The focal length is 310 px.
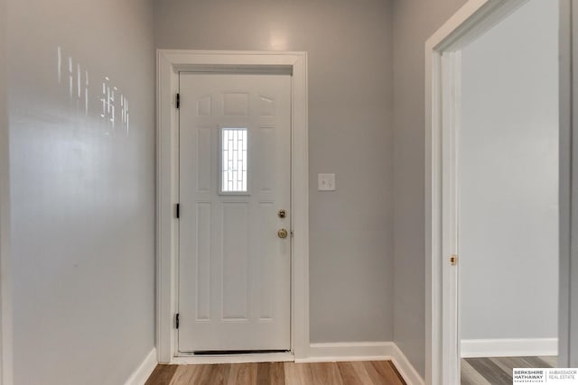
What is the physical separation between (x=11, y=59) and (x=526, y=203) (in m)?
2.90

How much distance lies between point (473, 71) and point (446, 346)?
73.1 inches

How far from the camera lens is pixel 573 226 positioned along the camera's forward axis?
899 mm

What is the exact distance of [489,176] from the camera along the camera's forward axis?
2225mm

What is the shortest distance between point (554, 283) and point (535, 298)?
0.19 m

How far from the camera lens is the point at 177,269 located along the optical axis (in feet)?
7.06

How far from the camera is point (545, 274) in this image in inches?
88.7

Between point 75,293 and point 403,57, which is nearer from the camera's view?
point 75,293

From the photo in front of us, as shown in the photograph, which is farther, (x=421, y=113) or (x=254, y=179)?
(x=254, y=179)

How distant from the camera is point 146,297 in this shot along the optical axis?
78.1 inches

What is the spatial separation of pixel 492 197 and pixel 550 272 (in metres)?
0.71

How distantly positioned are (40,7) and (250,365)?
2.14 metres

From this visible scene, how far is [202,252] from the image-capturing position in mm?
2158

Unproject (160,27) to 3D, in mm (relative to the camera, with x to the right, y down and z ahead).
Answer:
(-873, -1120, 2096)

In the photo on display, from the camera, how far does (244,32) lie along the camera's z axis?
6.94 ft

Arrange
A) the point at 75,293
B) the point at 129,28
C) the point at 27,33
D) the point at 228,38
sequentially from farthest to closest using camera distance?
the point at 228,38, the point at 129,28, the point at 75,293, the point at 27,33

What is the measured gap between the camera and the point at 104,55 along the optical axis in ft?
4.84

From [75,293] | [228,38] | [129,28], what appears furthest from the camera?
[228,38]

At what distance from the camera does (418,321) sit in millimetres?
1784

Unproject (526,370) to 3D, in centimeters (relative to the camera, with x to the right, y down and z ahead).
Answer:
(59, 44, 77)

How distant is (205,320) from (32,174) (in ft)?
4.92

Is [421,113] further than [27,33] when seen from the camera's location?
Yes

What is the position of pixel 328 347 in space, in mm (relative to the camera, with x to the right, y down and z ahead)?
(271, 1073, 2135)
